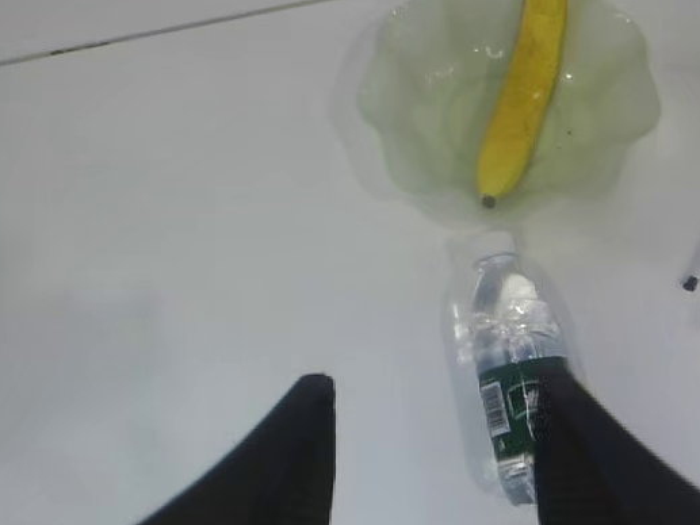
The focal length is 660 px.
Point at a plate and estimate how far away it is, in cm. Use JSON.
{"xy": [394, 92], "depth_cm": 52.3}
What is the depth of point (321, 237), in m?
0.51
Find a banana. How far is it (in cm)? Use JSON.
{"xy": [520, 79], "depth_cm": 51.2}
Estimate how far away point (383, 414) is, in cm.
46.4
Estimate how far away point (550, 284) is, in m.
0.49
